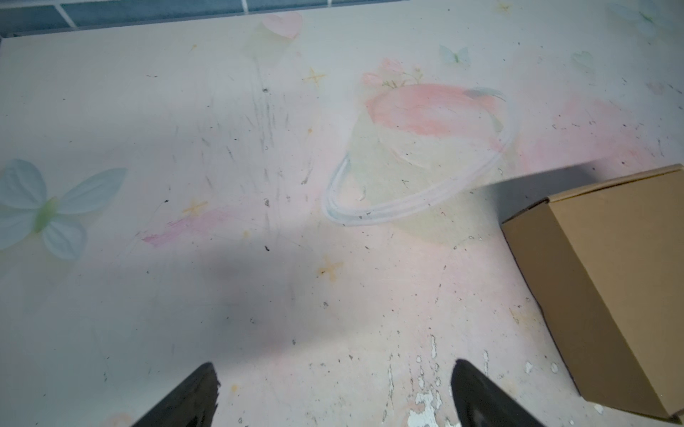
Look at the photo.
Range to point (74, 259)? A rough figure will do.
20cm
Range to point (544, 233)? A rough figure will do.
20cm
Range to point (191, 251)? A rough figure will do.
21cm
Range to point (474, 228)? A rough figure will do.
24cm
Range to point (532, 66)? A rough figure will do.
33cm
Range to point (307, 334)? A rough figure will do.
20cm
